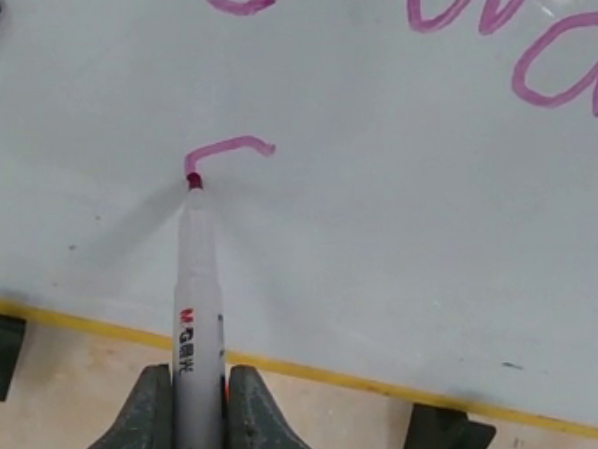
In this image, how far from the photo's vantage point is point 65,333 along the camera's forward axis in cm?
24.0

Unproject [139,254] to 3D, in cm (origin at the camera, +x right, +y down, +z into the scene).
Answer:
(-4.3, 0.8, 20.1)

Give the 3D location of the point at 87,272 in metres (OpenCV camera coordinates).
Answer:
(-0.059, 0.013, 0.205)

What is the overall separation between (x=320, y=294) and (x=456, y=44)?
0.083m

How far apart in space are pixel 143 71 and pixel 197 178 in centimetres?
3.2

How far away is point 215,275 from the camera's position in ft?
0.521

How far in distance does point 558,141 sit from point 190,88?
0.084 m

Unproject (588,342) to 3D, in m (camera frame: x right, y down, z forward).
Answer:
(0.086, 0.036, 0.235)

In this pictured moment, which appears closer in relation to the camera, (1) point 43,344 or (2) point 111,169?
(2) point 111,169

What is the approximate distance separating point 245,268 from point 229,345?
0.036m

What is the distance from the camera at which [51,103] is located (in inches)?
6.49

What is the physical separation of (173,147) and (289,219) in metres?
0.036

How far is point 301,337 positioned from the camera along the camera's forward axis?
0.754ft

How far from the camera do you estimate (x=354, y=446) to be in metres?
0.270

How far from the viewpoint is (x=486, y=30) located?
15.8cm

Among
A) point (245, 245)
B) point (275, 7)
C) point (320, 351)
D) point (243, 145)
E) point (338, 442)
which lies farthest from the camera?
point (338, 442)

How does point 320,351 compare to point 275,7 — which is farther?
point 320,351

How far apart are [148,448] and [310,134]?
9.6cm

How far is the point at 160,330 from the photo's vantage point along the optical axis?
226 millimetres

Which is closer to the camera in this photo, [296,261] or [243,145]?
[243,145]

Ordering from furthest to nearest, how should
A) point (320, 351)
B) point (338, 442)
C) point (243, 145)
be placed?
1. point (338, 442)
2. point (320, 351)
3. point (243, 145)

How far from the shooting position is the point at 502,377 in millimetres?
248

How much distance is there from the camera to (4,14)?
5.87 inches
